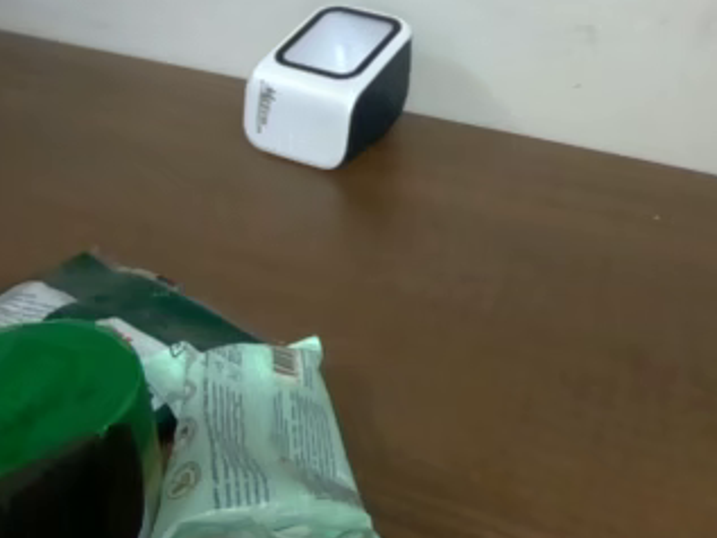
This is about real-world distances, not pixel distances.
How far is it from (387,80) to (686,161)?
0.833ft

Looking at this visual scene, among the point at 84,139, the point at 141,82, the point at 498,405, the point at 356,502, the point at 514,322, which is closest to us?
the point at 356,502

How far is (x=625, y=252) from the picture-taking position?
46.3cm

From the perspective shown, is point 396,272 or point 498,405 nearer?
point 498,405

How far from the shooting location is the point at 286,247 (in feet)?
1.52

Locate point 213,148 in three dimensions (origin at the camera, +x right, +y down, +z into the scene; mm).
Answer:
(-106, -92, 576)

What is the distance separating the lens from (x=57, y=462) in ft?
0.30

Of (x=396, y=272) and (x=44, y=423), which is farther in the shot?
(x=396, y=272)

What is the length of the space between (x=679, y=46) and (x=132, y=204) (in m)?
0.41

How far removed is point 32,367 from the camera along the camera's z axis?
0.805 feet

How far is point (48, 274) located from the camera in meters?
0.43

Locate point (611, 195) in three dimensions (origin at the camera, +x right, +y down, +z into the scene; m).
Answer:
(0.191, -0.055, 0.529)

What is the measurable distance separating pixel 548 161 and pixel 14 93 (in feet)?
1.45

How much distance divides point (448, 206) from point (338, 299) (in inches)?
5.20

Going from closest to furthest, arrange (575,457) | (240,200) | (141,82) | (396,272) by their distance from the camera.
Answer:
(575,457) < (396,272) < (240,200) < (141,82)

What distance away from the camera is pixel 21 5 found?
0.77 meters

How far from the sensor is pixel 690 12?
1.672 ft

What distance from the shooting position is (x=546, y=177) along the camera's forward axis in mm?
552

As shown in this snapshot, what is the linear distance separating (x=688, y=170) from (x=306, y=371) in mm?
393

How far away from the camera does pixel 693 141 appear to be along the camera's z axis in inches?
21.94

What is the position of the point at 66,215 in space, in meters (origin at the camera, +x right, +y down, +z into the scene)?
(-0.176, -0.034, 0.489)

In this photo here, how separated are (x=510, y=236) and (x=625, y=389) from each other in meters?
0.15
